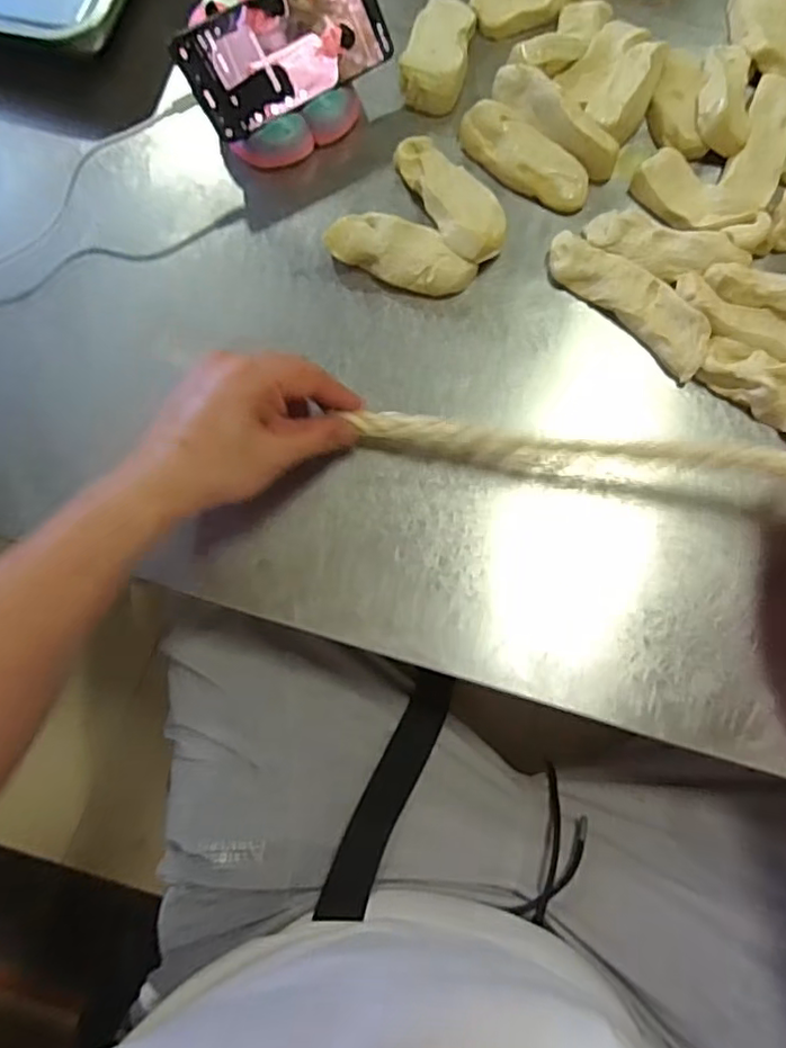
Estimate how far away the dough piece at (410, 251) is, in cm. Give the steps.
Edge pixels: (327, 229), (474, 279)
True span ~ 12.2 cm
Span in pixels = sqrt((474 - 327)**2 + (279 - 229)**2) = 155 px
Focal length ~ 650 px
Depth = focal length * true span / span in pixels = 650 * 12.2 / 155 = 51.2 cm
